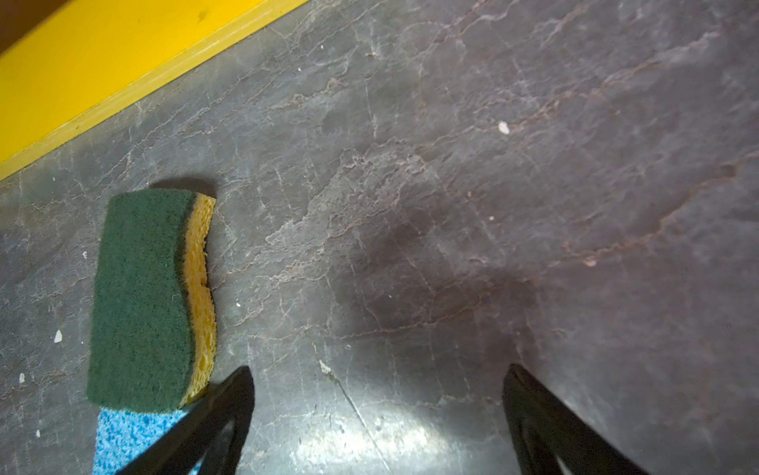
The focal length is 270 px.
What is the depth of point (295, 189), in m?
0.153
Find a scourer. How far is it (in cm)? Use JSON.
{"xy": [154, 320], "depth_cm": 14.1}
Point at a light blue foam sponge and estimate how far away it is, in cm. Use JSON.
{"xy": [127, 431], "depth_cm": 14.7}
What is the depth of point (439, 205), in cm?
12.8
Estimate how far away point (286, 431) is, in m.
0.137
